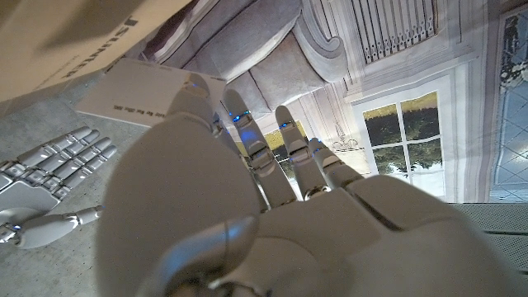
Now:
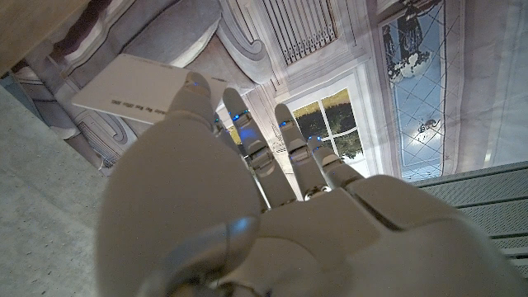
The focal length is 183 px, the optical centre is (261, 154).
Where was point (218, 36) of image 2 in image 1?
[293, 33]
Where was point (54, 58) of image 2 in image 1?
[146, 55]
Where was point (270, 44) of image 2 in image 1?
[349, 41]
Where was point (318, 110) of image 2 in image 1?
[393, 113]
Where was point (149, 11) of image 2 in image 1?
[230, 11]
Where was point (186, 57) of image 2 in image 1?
[258, 54]
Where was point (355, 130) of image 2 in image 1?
[438, 139]
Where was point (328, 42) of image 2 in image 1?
[424, 39]
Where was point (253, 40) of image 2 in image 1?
[331, 36]
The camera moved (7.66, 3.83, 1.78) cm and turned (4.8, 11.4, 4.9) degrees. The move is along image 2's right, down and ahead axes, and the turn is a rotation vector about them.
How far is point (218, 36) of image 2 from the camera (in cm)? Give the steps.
Same point in image 1: (293, 33)
Lens distortion: small, but non-square pixels can throw off triangulation
Depth: about 48.2 cm
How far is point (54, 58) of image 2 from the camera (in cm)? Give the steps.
Same point in image 1: (146, 55)
Lens distortion: small, but non-square pixels can throw off triangulation
Depth: about 57.0 cm
